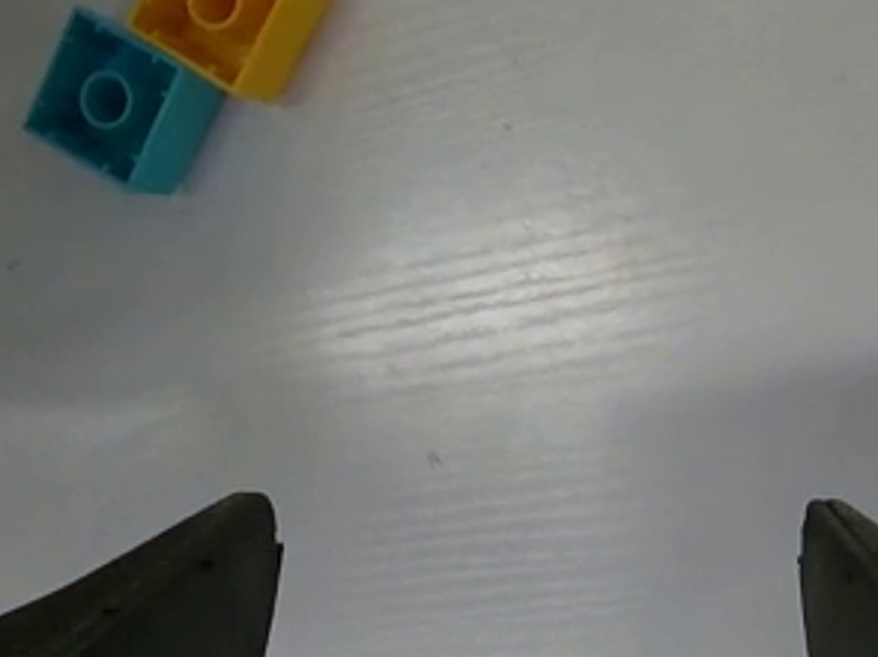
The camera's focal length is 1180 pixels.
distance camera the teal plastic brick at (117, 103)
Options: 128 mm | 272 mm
272 mm
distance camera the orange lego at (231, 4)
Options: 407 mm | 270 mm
270 mm
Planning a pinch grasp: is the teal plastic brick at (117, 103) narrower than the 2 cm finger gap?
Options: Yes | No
No
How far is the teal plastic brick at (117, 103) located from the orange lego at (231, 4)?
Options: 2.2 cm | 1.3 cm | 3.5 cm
3.5 cm
